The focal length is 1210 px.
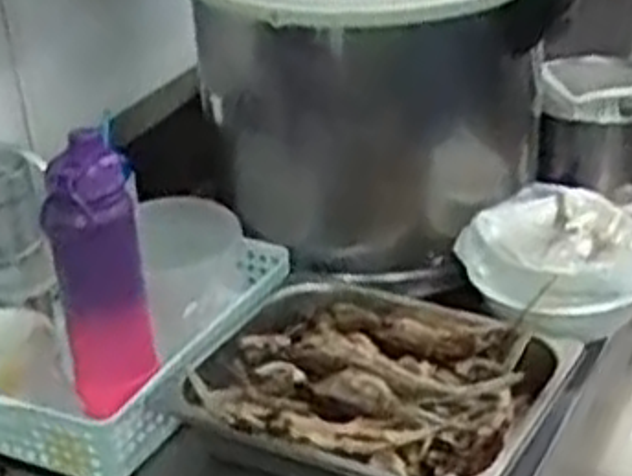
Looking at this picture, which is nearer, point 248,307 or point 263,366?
point 263,366

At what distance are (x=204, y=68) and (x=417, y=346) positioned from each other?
37.7cm

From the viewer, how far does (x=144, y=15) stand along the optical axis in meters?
1.346

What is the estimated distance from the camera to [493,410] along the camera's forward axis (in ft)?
3.632

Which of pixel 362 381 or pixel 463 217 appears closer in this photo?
pixel 362 381

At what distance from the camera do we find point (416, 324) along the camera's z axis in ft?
3.928

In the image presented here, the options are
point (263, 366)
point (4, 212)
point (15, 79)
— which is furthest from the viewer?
point (15, 79)

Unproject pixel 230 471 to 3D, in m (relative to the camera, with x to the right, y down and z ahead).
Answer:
(-0.075, 0.206, 1.071)

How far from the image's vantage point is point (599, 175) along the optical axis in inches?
62.01

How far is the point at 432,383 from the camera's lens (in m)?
1.123

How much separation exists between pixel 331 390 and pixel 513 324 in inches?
8.91

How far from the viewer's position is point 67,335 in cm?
119.7

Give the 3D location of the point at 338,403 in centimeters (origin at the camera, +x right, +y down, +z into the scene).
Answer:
(2.0, 14.4, 105.8)

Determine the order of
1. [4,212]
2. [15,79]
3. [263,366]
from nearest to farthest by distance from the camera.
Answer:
[263,366]
[4,212]
[15,79]

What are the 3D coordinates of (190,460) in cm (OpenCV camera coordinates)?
(-11.3, 20.0, 108.8)

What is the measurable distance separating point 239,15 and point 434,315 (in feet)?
1.150

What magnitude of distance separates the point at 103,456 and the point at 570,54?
2.541 feet

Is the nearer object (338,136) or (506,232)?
(506,232)

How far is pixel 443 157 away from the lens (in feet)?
4.305

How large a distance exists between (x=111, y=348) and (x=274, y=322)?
0.164 m

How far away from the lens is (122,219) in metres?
1.079

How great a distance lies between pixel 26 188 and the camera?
116.7 centimetres

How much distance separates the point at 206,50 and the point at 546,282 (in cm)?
42.3
